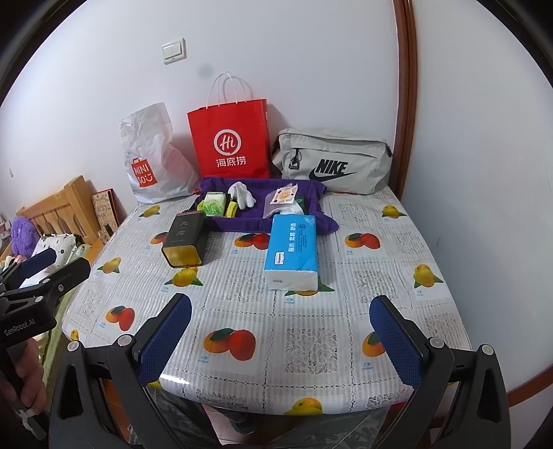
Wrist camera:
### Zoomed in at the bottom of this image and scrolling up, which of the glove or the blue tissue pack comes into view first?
the blue tissue pack

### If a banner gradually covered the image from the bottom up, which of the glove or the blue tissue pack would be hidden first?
the blue tissue pack

